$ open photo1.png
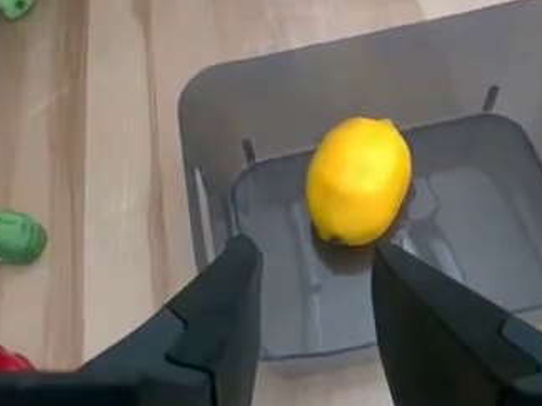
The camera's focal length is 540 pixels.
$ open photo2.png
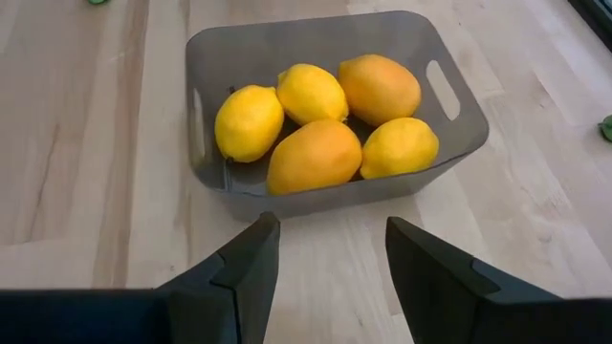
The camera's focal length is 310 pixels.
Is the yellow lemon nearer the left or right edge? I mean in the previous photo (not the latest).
right

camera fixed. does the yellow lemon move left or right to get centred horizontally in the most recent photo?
left

